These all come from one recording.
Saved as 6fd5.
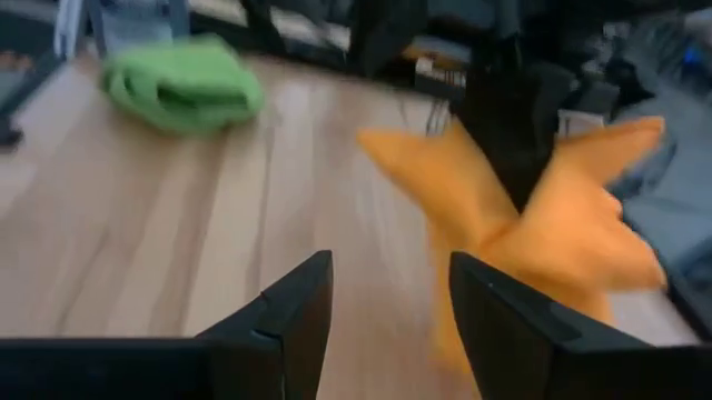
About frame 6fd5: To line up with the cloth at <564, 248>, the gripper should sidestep right.
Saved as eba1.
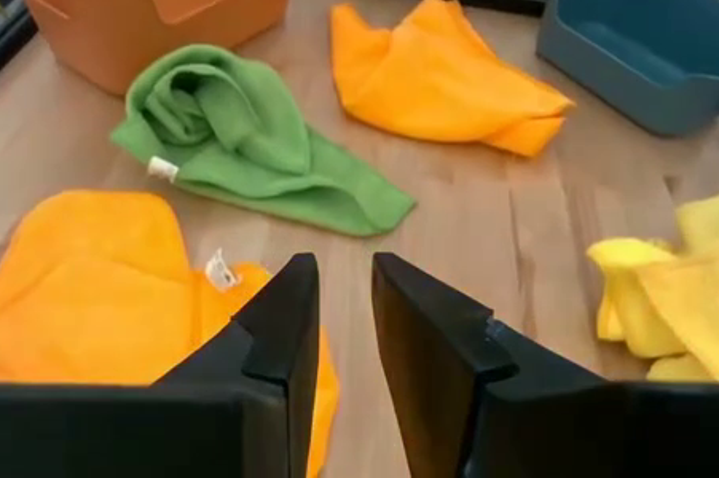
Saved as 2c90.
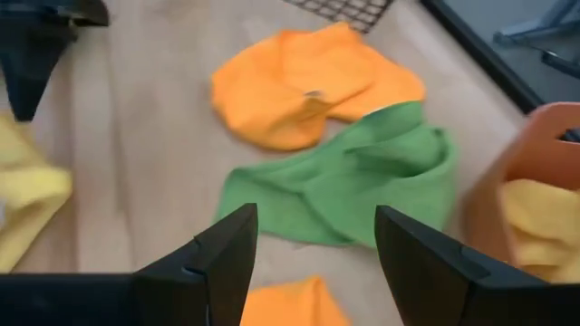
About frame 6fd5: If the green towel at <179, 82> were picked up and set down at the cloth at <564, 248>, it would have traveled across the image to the right.
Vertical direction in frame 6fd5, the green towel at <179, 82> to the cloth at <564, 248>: down.
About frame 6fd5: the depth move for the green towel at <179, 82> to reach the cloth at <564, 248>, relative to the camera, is closer
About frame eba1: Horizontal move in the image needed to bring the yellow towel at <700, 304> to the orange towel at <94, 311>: left.
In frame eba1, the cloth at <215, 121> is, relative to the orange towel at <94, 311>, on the right.
